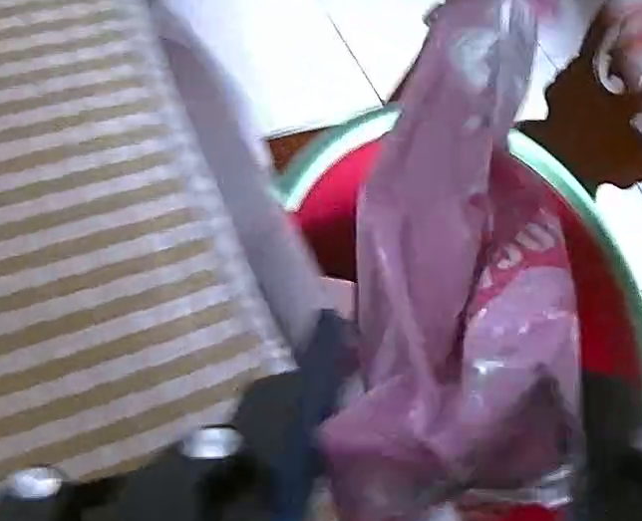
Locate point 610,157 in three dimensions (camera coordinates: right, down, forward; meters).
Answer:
(0.269, -0.093, 0.521)

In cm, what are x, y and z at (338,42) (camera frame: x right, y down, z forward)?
(2.9, -47.3, 128.1)

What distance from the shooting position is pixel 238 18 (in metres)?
1.214

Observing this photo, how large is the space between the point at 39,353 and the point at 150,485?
9.1 cm

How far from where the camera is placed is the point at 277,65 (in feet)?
3.942

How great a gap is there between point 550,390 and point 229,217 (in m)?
0.121

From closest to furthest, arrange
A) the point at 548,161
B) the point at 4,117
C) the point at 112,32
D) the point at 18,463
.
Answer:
1. the point at 18,463
2. the point at 4,117
3. the point at 112,32
4. the point at 548,161

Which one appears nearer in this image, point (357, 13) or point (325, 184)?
point (325, 184)

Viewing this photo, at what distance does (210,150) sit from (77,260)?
5.8 cm

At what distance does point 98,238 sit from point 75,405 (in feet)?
0.156

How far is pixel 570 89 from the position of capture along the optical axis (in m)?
0.518

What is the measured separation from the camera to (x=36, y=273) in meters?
0.159

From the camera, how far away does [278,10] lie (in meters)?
1.257

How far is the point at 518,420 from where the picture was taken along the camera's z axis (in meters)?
0.090

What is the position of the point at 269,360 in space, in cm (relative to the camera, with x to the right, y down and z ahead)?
(-1.5, 2.8, 17.0)

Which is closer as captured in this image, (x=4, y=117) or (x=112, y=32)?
(x=4, y=117)

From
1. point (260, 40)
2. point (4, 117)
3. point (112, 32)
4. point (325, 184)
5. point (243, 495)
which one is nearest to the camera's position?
point (243, 495)

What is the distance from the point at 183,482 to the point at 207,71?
6.69 inches

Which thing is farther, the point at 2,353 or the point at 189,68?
the point at 189,68

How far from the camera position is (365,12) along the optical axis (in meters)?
1.343

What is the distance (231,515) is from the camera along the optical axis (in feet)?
0.250

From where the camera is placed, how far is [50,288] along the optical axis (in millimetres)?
159

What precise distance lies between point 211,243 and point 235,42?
1.107m
